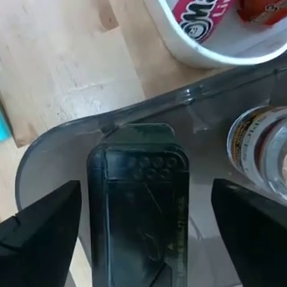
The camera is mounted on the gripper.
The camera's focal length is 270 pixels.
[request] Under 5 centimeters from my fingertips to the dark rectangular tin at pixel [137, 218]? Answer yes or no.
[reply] yes
